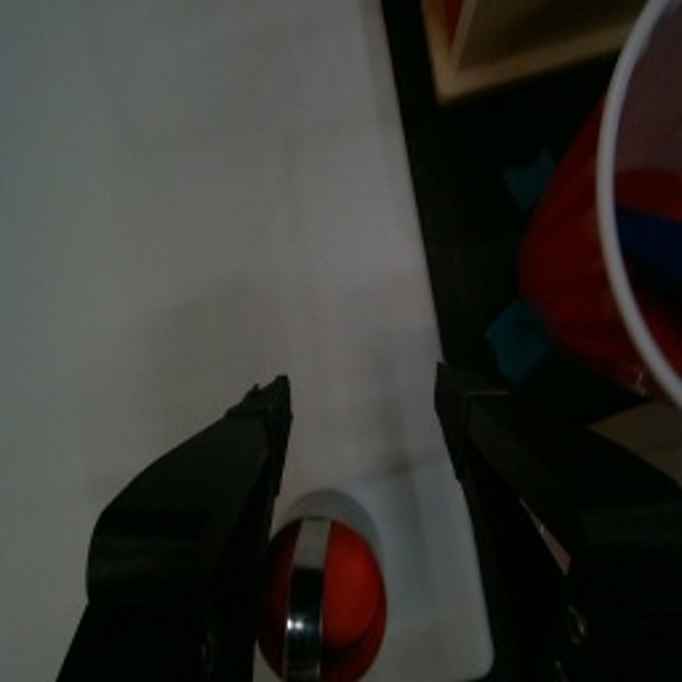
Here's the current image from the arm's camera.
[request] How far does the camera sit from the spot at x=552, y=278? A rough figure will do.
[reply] 151 millimeters
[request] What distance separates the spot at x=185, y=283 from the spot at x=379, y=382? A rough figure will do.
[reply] 107 millimeters
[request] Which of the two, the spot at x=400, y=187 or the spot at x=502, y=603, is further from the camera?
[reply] The spot at x=400, y=187
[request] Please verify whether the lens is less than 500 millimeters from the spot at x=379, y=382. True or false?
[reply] True
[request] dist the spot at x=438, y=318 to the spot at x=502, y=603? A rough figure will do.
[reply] 118 millimeters
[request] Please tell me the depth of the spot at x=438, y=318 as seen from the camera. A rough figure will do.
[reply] 206 millimeters
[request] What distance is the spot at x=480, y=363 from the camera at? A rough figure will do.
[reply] 204 millimeters
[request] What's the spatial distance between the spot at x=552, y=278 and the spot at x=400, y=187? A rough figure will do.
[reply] 85 millimeters
